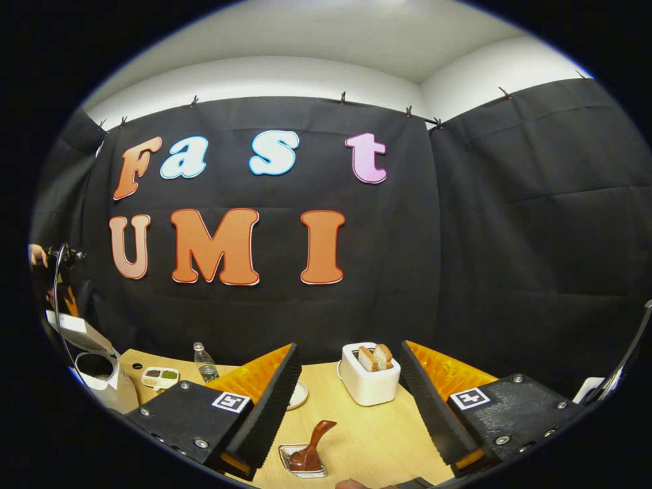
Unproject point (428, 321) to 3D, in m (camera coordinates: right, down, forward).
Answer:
(0.477, 0.412, 0.883)

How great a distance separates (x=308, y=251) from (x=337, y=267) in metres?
0.13

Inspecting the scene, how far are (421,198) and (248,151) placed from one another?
798 millimetres

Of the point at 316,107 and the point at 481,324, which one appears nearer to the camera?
the point at 481,324

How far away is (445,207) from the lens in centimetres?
95.1

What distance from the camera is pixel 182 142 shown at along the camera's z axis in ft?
2.31

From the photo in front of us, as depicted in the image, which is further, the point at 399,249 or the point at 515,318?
the point at 399,249

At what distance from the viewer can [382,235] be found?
869mm

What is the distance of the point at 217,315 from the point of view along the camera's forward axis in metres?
0.73

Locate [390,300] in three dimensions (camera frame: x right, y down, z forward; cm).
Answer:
(26.8, 26.6, 85.5)

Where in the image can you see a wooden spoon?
(313,441)

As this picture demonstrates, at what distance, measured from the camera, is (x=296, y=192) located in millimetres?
799

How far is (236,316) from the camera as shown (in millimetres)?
744

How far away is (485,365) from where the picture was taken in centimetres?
56.4

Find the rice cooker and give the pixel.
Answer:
(94,370)

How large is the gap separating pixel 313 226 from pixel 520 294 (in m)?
0.84

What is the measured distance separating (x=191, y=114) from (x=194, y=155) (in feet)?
1.04

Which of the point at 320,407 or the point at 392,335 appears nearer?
the point at 320,407

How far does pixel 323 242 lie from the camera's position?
81.2 cm
